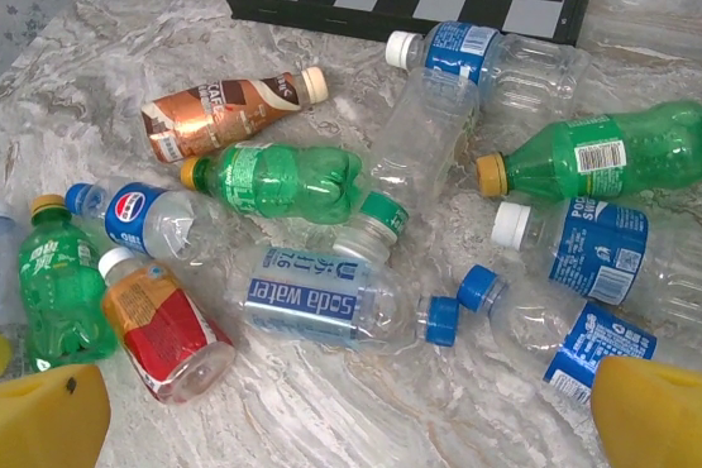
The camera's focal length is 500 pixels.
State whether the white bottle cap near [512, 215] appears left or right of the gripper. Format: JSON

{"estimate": "right"}

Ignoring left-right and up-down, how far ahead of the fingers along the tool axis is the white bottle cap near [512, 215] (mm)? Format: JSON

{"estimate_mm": 225}

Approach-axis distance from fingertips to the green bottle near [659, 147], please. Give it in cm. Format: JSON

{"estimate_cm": 23.5}

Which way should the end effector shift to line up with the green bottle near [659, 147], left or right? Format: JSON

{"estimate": "right"}

